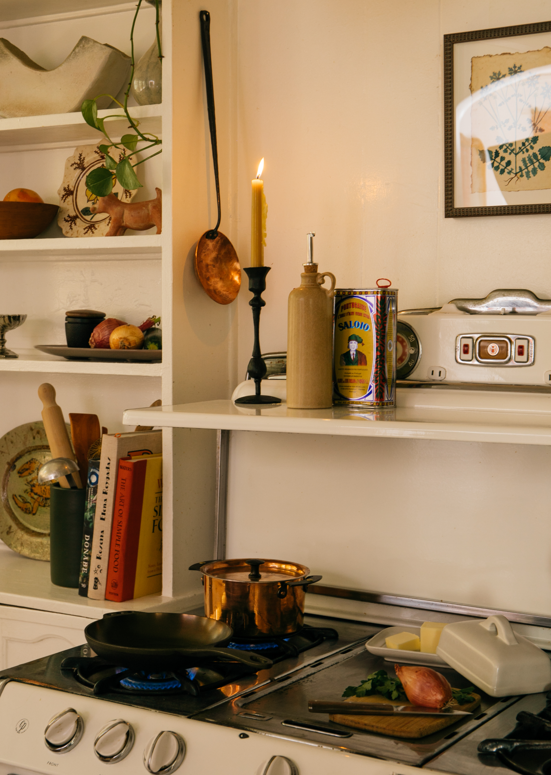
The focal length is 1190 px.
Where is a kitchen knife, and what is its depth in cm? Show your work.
Position in the image: (381, 709)
Edges: (308, 706), (470, 714)
Apparent size = √((470 − 308)² + (714 − 706)²) = 162 px
Actual size ≈ 23.1 cm
Distance from the camera = focal length × actual size / apparent size = 1190 × 23.1 / 162 = 169.7 cm
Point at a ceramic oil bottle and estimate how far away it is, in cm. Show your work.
Position in the image: (310, 339)
Edges: (307, 407), (313, 234)
Apparent size = √((313 − 307)² + (407 − 234)²) = 173 px
Actual size ≈ 28.5 cm
Distance from the camera = focal length × actual size / apparent size = 1190 × 28.5 / 173 = 196.0 cm
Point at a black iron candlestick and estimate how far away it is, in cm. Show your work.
Position in the image: (257, 358)
Edges: (257, 267), (257, 403)
Apparent size = 403 − 267 = 136 px
Actual size ≈ 23.5 cm
Distance from the camera = focal length × actual size / apparent size = 1190 × 23.5 / 136 = 205.6 cm
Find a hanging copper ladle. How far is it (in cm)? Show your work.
Position in the image: (213, 241)
Edges: (204, 11), (220, 302)
Apparent size = √((220 − 204)² + (302 − 11)²) = 291 px
Actual size ≈ 54.7 cm
Distance from the camera = focal length × actual size / apparent size = 1190 × 54.7 / 291 = 223.7 cm
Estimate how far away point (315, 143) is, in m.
2.23
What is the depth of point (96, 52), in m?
2.29
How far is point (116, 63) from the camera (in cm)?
231.1
